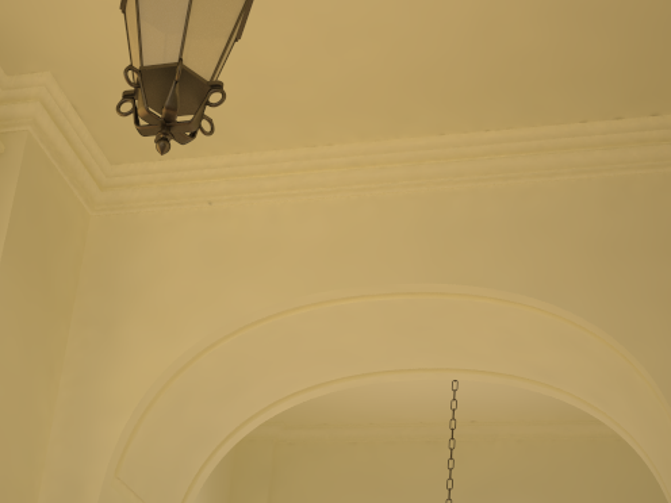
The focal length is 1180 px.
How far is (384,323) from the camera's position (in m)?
8.15

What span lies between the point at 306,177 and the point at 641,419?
271 centimetres

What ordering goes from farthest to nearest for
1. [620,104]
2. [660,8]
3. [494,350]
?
1. [494,350]
2. [620,104]
3. [660,8]

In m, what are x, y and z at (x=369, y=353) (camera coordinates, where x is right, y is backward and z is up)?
(0.25, -8.52, -0.73)

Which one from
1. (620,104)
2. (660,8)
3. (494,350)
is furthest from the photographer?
(494,350)

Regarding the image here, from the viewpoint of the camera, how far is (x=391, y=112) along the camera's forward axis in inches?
308

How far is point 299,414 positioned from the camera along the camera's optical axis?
39.3 ft

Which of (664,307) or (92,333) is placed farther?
(92,333)

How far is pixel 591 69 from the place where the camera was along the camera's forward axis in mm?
7358

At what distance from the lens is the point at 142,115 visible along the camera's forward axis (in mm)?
3965

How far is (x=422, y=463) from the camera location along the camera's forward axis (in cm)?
1183

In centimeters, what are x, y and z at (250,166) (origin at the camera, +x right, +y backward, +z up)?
(-58, -827, 56)

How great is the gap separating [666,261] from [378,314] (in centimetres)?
186

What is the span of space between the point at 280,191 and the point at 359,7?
1590 millimetres

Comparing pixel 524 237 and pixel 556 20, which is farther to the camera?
pixel 524 237

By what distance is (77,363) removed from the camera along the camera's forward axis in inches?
313

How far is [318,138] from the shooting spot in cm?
809

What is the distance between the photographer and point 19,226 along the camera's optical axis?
7.53m

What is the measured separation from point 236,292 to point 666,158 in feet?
9.24

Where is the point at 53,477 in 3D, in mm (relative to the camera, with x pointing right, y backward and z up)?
(-1835, -7506, -1457)

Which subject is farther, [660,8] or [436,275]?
[436,275]

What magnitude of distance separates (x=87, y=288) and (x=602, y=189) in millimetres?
3483

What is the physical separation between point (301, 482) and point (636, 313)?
18.4 feet
